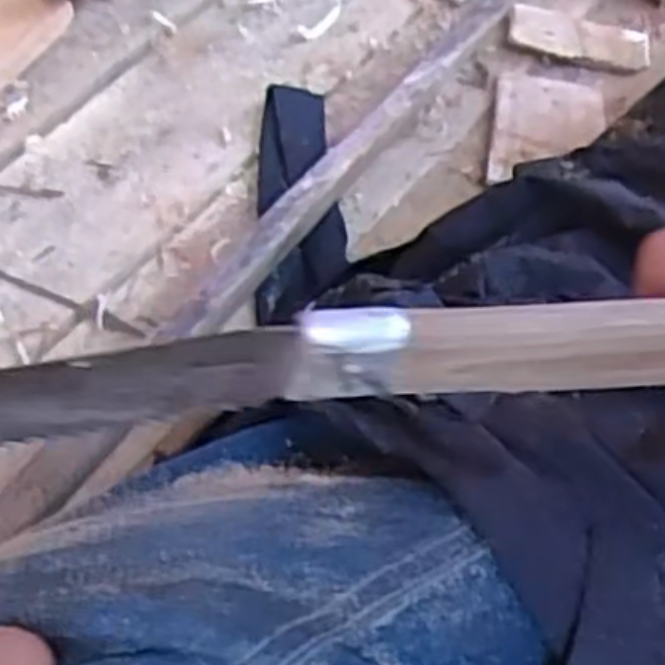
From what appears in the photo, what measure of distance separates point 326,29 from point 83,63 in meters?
0.134

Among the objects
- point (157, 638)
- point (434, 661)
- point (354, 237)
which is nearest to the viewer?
point (157, 638)

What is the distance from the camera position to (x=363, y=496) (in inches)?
11.27

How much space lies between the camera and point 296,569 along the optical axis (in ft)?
0.849

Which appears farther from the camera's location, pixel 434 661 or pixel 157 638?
pixel 434 661

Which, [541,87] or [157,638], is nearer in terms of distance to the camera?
[157,638]

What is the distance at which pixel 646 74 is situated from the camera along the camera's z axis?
59.0 cm

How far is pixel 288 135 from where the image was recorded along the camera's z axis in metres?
0.546

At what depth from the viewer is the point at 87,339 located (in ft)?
1.661

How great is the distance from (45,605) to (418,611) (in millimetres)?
87

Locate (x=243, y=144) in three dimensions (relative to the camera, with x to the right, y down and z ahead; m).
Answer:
(-0.046, -0.098, 0.560)

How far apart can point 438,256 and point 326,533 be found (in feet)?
0.525

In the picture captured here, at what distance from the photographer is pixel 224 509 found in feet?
0.912

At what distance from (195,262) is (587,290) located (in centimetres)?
23.7

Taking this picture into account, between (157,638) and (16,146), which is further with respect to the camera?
(16,146)

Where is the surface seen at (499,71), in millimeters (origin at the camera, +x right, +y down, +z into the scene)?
(92, -143, 586)

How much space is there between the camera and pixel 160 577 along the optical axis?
10.04 inches

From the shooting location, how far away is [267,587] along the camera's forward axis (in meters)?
0.255

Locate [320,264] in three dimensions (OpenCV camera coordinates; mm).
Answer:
(-6, -33, 523)

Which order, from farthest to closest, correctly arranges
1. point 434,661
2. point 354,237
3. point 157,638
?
point 354,237 → point 434,661 → point 157,638

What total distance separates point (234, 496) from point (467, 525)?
6.2 centimetres

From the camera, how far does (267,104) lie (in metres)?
0.560

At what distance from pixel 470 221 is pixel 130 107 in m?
0.242
